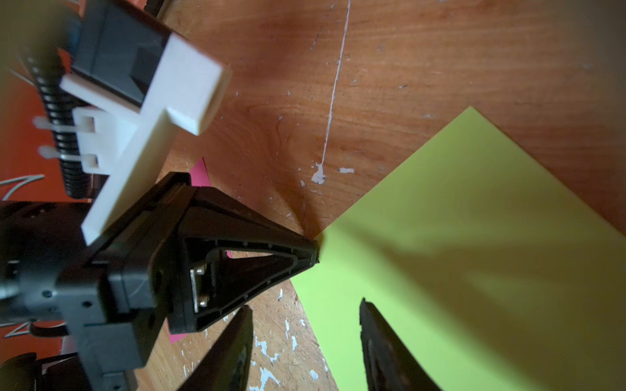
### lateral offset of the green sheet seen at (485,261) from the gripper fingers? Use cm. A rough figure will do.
8 to the right

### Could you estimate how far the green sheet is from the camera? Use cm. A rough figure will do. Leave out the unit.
10

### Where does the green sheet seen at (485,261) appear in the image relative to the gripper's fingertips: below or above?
above

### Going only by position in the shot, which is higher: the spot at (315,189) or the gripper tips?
the spot at (315,189)

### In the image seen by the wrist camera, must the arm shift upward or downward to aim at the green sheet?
up

